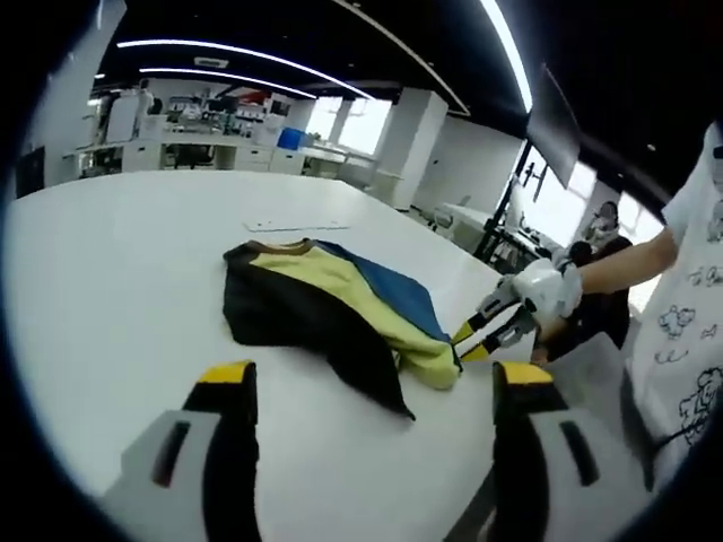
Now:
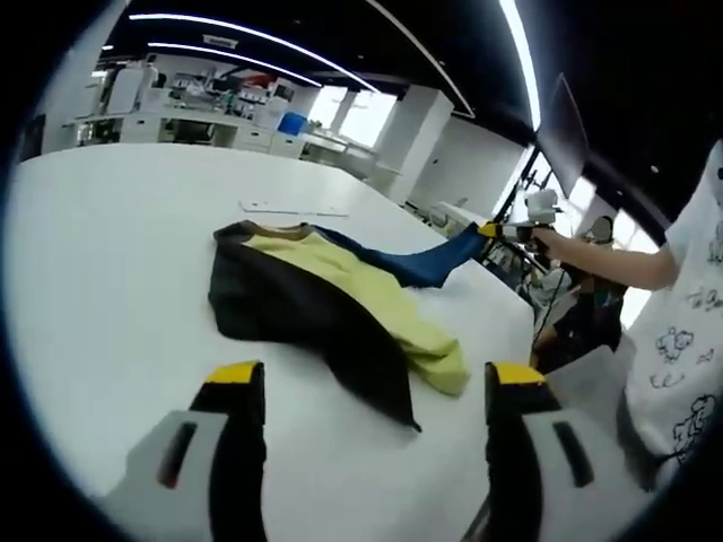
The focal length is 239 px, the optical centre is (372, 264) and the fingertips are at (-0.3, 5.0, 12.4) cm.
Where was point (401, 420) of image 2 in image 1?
[397, 411]
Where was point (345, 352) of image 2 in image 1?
[344, 353]
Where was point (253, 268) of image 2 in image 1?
[261, 284]
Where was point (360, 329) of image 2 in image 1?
[356, 331]
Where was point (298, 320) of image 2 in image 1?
[303, 326]
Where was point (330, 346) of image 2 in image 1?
[332, 348]
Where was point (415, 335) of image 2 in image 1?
[407, 335]
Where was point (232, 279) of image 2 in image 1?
[242, 295]
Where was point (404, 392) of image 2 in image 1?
[396, 387]
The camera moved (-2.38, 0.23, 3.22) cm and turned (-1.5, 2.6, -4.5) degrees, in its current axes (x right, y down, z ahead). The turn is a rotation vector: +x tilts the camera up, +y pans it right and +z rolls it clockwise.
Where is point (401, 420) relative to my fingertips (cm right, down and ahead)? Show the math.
Match in image 1: (397, 411)
Lens distortion: too large to triangulate
Estimated depth ≈ 19.9 cm
Right of the camera ≈ 2.9 cm
Down from the camera ≈ 15.6 cm
Offset = (right, down, depth) − fingertips = (2.9, 15.6, 19.9) − (-0.3, 5.0, 12.4) = (3.2, 10.6, 7.5) cm
Would closing now pinch that exact spot? no
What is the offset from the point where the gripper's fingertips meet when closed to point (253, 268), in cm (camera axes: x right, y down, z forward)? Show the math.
Match in image 1: (261, 284)
Lens distortion: small
With the camera's turn undone = (261, 284) rotated by (1.5, -2.6, 4.5) degrees = (247, 269)
Disparity in x = 247 − 253 = -6 px, too small to triangulate
Estimated depth ≈ 24.4 cm
Right of the camera ≈ -13.3 cm
Down from the camera ≈ 0.4 cm
Offset = (right, down, depth) − fingertips = (-13.3, 0.4, 24.4) − (-0.3, 5.0, 12.4) = (-13.0, -4.6, 12.0) cm
Would closing now pinch that exact spot? no
